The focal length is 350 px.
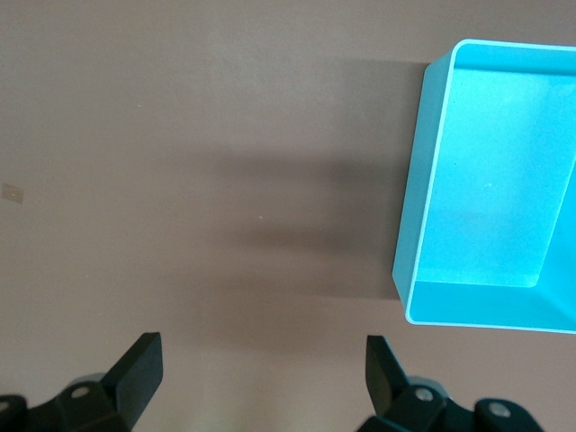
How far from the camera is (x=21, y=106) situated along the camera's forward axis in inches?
17.95

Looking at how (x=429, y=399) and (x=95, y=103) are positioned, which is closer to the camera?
(x=429, y=399)

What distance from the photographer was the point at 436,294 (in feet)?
1.61

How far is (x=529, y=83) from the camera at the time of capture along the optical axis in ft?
1.45

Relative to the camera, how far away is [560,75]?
0.44 m

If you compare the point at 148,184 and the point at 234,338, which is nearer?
the point at 148,184

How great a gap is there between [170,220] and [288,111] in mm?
226

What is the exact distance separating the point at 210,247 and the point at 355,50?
1.085 feet

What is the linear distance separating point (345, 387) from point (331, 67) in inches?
19.46

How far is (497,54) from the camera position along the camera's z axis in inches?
14.68

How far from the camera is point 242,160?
474mm

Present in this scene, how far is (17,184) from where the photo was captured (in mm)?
485

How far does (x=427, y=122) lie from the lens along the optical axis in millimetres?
412

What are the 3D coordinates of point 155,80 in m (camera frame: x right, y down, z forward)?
(-0.174, -0.176, 0.446)

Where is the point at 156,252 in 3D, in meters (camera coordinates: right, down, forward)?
(-0.198, 0.052, 0.512)

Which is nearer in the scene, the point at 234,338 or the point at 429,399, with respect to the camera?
the point at 429,399

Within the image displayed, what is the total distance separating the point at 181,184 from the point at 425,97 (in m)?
0.34

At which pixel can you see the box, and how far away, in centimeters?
[432,180], 38.2 centimeters
